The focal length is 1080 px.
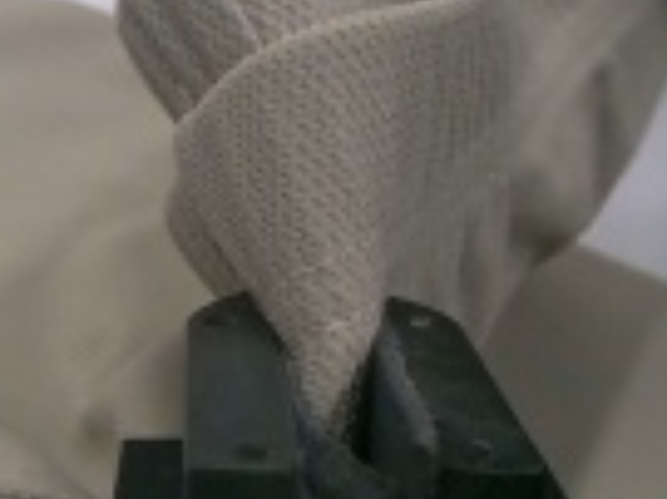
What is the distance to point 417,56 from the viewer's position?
0.353ft

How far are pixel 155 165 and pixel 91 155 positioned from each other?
0.014 metres

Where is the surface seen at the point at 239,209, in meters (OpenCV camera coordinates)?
(-0.009, -0.004, 0.104)

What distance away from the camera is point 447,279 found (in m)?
0.133

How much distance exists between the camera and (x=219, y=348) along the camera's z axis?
103mm

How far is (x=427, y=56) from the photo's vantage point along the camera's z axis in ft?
0.356

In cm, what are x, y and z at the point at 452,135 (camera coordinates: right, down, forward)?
(1.2, -1.2, 11.9)

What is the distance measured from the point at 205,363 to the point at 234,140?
0.068 ft

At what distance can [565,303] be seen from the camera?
0.232 m

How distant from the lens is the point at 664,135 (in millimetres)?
281

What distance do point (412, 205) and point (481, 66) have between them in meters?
0.018

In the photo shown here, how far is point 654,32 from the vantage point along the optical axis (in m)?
0.177

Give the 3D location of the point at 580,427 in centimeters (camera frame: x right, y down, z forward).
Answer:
(4.6, 3.4, 20.7)

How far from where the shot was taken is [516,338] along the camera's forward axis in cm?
22.1

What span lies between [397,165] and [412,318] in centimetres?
1.5

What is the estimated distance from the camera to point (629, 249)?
24.7cm

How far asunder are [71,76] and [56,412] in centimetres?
10.4
